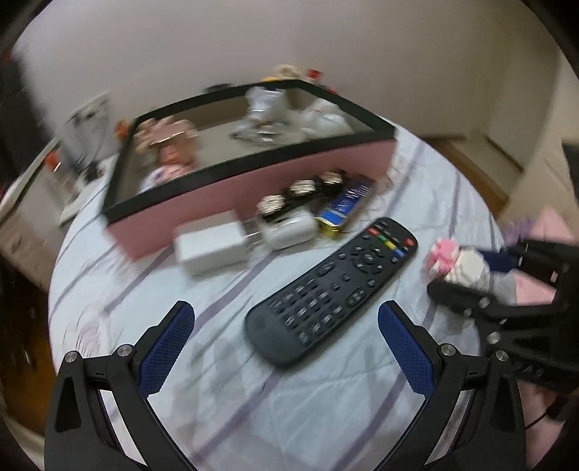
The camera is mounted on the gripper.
How far from pixel (337, 284) is the remote control @ (331, 287)?
Answer: 4 mm
If you measured from the camera, would pixel (247, 336) or pixel (173, 119) be closer?
(A) pixel (173, 119)
(B) pixel (247, 336)
Answer: B
Do you think pixel (157, 371) or pixel (278, 322) is closer to the camera?
(A) pixel (157, 371)
(B) pixel (278, 322)
Answer: A
